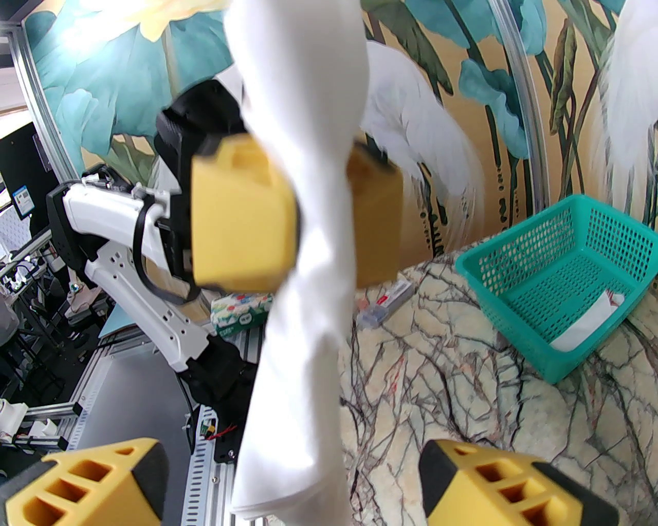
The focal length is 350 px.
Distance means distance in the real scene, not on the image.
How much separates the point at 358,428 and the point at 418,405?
0.087 meters

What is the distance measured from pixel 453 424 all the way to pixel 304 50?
440 millimetres

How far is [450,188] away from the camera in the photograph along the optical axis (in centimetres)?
68.0

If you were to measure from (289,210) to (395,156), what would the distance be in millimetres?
644

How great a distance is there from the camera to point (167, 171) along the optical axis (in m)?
0.643

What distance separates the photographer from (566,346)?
0.335 metres

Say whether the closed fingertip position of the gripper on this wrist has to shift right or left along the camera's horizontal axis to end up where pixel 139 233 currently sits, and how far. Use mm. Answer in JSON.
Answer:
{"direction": "left", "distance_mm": 136}

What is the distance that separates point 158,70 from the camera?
1.783 ft

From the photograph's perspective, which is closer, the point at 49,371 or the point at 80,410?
the point at 80,410

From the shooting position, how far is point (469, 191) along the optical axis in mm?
685

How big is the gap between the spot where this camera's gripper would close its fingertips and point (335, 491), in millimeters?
24

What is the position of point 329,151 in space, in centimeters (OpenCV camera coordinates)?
(0.7, -2.3, 6.5)

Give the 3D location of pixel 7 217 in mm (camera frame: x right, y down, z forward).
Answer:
(-3084, -526, 2611)

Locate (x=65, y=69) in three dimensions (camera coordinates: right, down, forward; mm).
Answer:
(-497, -424, 508)

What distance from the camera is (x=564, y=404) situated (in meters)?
0.301

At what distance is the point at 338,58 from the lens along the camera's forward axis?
6.2cm

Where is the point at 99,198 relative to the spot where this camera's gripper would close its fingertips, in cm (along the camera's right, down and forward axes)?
(-20.0, -11.7, 21.1)

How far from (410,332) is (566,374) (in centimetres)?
27.5

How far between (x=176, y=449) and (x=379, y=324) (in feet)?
1.341

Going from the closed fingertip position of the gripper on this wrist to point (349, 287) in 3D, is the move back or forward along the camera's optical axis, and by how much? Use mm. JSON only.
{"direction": "back", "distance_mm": 19}

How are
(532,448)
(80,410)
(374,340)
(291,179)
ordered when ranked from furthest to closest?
1. (80,410)
2. (374,340)
3. (532,448)
4. (291,179)

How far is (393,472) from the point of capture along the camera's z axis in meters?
0.347

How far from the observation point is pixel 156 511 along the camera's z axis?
2.94 inches

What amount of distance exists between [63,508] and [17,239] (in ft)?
13.018

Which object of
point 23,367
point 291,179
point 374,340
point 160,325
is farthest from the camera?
point 23,367

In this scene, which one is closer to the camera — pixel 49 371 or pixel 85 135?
pixel 85 135

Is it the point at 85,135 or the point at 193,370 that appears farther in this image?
the point at 85,135
